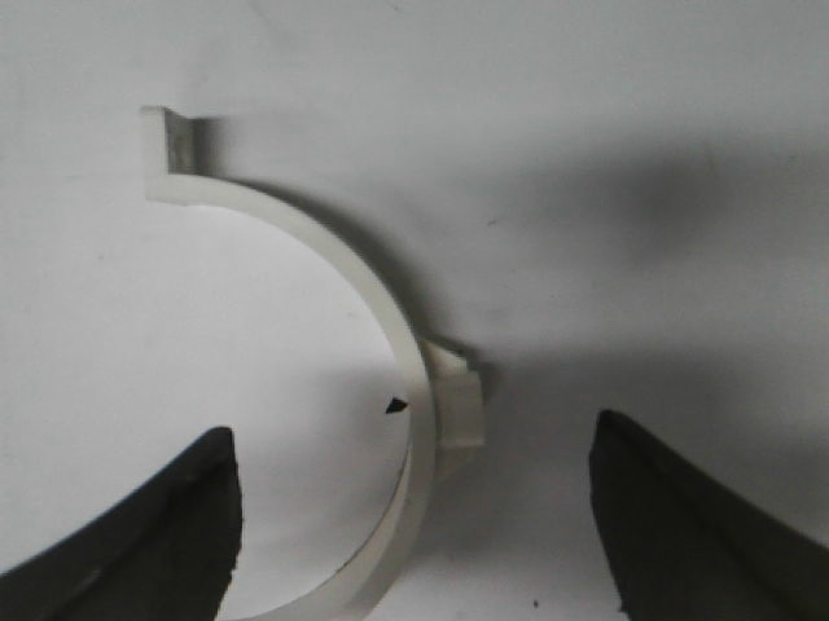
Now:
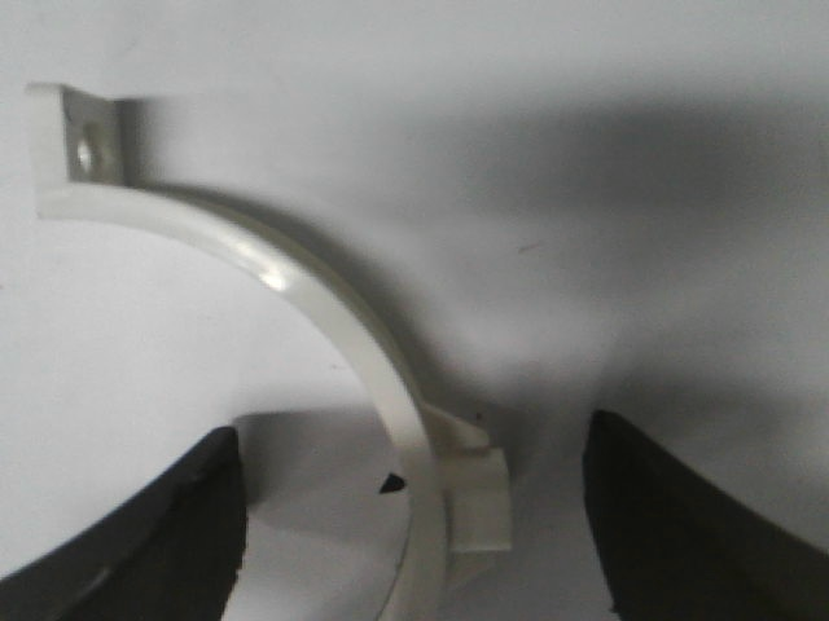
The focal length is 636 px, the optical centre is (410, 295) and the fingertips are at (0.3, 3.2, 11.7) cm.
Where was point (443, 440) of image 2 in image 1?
[435, 365]
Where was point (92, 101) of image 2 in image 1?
[180, 120]
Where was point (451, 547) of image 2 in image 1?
[439, 445]
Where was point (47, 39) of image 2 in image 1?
[143, 75]
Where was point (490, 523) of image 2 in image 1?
[470, 423]
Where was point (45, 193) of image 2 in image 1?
[151, 181]
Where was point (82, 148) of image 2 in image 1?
[172, 152]
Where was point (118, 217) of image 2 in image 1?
[202, 198]
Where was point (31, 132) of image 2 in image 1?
[142, 140]
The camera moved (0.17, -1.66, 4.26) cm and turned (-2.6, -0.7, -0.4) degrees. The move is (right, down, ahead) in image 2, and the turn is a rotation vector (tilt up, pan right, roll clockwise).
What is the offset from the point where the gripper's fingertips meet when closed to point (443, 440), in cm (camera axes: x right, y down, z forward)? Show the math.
Same point in image 1: (435, 365)
Lens distortion: small
Without the rotation = (435, 365) rotated by (2.6, 0.7, 0.4) degrees = (442, 336)
Shift in y = 336 - 440 = -104 px
Pixels from centre = 336 - 295 = 41 px
Depth = (focal length * move down - pixels from centre * move ahead) / shift = (636 * (-1.66) - 41 * 4.26) / (-104) = (-1055.76 - 174.66) / (-104) = -1230.42 / (-104) = 11.8 cm
Right of the camera = (x - centre x) * depth / focal length = (443 - 410) * 11.8 / 636 = 0.6 cm
Down from the camera = (y - centre y) * depth / focal length = (440 - 295) * 11.8 / 636 = 2.7 cm
Offset = (right, down, depth) - fingertips = (0.6, 2.7, 11.8) - (0.3, 3.2, 11.7) = (0.3, -0.5, 0.1) cm
Would closing now pinch that exact spot? yes
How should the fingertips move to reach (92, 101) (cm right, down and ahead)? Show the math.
Same point in image 1: (180, 120)
Lens distortion: small
Without the rotation = (180, 120) rotated by (2.6, 0.7, 0.4) degrees = (187, 88)
Shift in x = 187 - 92 = 95 px
Pixels from centre = 187 - 410 = -223 px
Depth = (focal length * move right - pixels from centre * move ahead) / shift = (636 * 0.17 - (-223) * 4.26) / 95 = (108.12 - (-949.98)) / 95 = 1058.1 / 95 = 11.1 cm
Right of the camera = (x - centre x) * depth / focal length = (92 - 410) * 11.1 / 636 = -5.5 cm
Down from the camera = (y - centre y) * depth / focal length = (101 - 295) * 11.1 / 636 = -3.4 cm
Offset = (right, down, depth) - fingertips = (-5.5, -3.4, 11.1) - (0.3, 3.2, 11.7) = (-5.8, -6.6, -0.6) cm
Would closing now pinch that exact spot? no
